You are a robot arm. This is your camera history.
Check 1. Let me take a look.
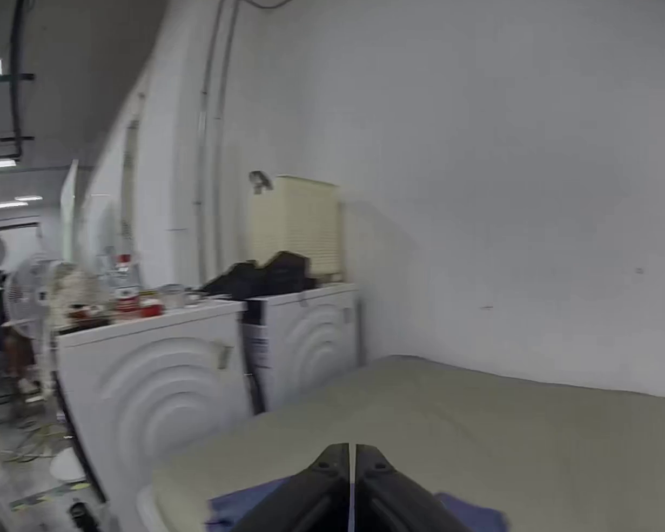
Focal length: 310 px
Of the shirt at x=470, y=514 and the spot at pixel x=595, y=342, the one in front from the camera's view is the shirt at x=470, y=514.
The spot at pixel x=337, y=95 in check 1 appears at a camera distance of 161 cm.
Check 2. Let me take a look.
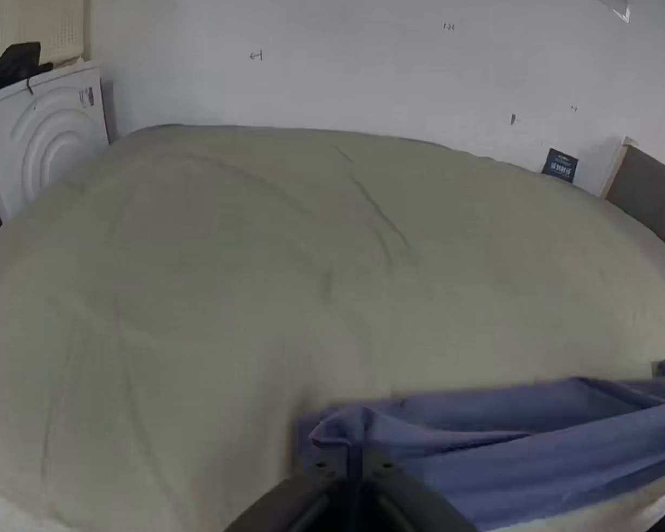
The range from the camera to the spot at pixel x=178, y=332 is 27 cm.
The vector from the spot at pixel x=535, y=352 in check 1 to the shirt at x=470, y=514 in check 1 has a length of 86 cm.
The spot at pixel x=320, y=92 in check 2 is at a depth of 101 cm.
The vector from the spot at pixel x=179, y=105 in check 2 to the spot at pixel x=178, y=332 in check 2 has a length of 112 cm.
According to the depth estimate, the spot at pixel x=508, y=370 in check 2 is 25 cm from the camera.
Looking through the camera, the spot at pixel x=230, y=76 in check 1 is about 183 cm away.
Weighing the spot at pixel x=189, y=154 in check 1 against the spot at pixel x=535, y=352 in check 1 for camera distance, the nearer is the spot at pixel x=535, y=352 in check 1.
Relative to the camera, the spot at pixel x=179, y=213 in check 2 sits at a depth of 44 cm.
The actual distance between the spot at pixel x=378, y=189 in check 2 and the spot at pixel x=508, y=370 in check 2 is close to 40 cm.
